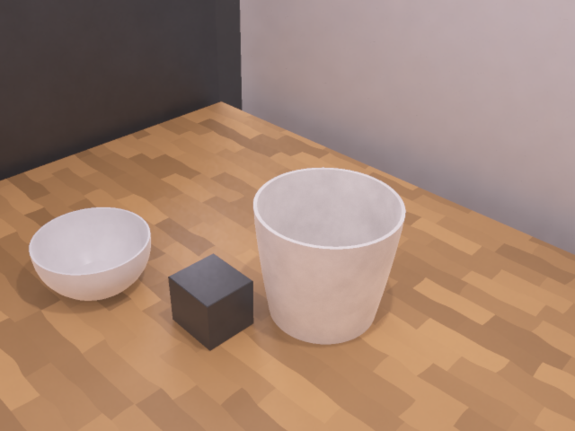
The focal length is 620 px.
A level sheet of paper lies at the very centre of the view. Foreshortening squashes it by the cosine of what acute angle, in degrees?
Approx. 57 degrees
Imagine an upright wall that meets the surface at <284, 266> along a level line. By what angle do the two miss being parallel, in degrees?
Approx. 6 degrees
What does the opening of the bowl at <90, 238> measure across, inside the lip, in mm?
Approx. 137 millimetres
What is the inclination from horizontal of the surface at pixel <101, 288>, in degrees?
Approx. 74 degrees
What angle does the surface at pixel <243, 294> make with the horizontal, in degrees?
Approx. 90 degrees
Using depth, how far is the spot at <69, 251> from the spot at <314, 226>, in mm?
Approx. 321 millimetres
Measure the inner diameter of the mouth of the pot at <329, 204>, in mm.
Approx. 158 millimetres
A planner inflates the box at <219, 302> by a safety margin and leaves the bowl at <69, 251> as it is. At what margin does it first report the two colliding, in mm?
Approx. 56 millimetres
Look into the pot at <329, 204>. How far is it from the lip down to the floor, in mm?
Approx. 140 millimetres
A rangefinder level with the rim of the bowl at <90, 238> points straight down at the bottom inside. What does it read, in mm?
Approx. 64 millimetres
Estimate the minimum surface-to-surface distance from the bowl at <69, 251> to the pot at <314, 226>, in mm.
Approx. 140 millimetres
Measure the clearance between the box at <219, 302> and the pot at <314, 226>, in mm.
Approx. 14 millimetres
